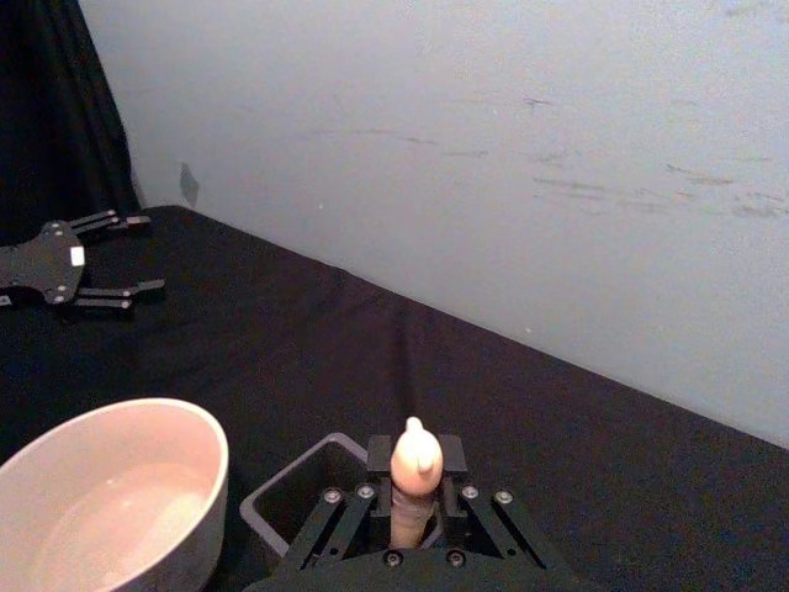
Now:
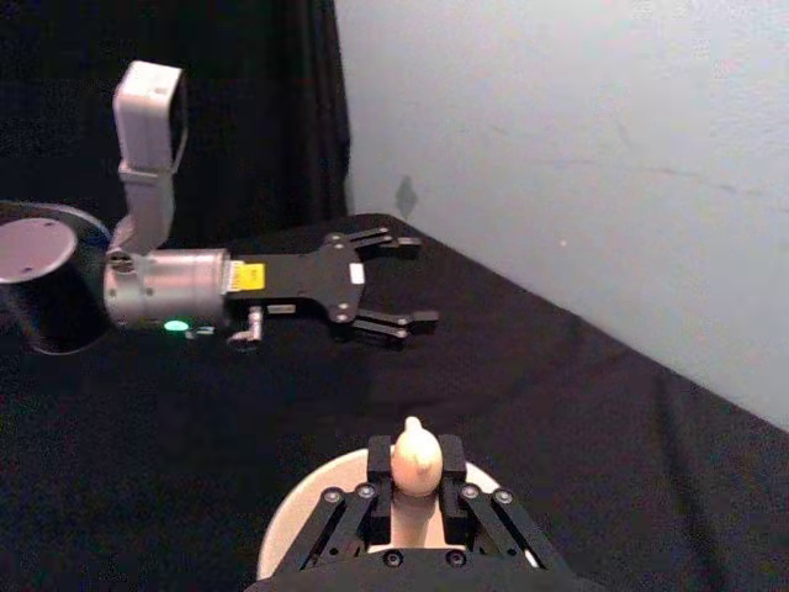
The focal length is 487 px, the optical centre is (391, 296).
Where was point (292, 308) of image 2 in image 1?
[7, 299]
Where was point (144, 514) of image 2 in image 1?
out of view
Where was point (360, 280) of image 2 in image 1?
[81, 262]
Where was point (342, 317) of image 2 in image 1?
[59, 299]
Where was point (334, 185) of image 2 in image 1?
[118, 183]
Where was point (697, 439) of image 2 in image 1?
[422, 352]
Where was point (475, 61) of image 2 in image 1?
[213, 44]
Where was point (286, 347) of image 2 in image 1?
[47, 349]
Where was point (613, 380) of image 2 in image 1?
[363, 319]
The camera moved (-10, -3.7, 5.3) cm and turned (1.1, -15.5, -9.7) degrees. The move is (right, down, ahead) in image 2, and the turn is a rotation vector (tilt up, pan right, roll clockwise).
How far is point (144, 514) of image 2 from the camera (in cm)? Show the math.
In image 1: out of view, so can't triangulate
Estimated depth ≈ 32.2 cm
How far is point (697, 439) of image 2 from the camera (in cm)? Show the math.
In image 1: (422, 352)
Lens distortion: small
With the camera's turn undone = (422, 352) rotated by (-1.1, 15.5, 9.7) degrees = (548, 381)
Parallax in x = 548 − 697 = -149 px
Pixels from centre = 548 − 391 = 157 px
Depth = (focal length × move right − pixels from centre × move ahead) ÷ parallax = (487 × (-10) − 157 × 5.3) ÷ (-149) = (-4870 − 832.1) ÷ (-149) = -5702.1 ÷ (-149) = 38.3 cm
